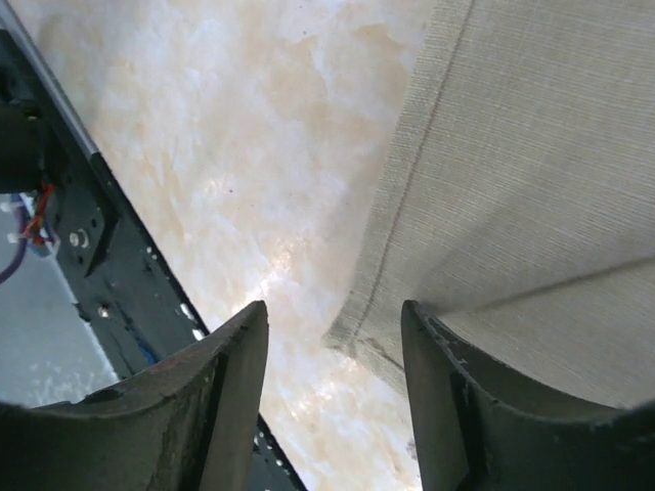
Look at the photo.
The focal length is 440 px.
[request] If you measured from the camera, how much farther would the point at (269, 461) be than the point at (260, 313)? A rough figure will do. Write numbers in words.
[reply] Eleven centimetres.
[request] How far from the camera would you say the point at (485, 410) is? A rough figure will do. Write numbers in words.
[reply] Six centimetres.
[request] How far off is the point at (269, 461) from the point at (260, 313)? A rough figure will do. Write numbers in words.
[reply] Fourteen centimetres.
[request] what depth is the point at (336, 410) at
A rough figure will do. Write numbers in words.
[reply] Twenty centimetres.
